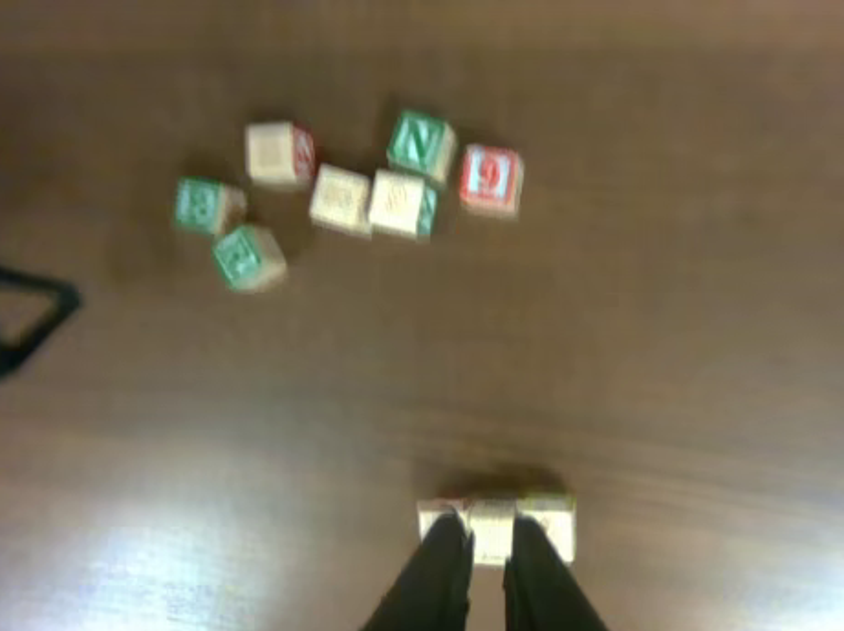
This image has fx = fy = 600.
Where's the block at pixel column 422, row 152 relative to the claw, left or right?
left
Would the hand remain short of the block at pixel column 422, row 152 following a 490 mm forward move along its axis?
no
In the wrist-mounted camera's frame, is an up or a down shift needed to point at the block at pixel column 422, row 152?
up
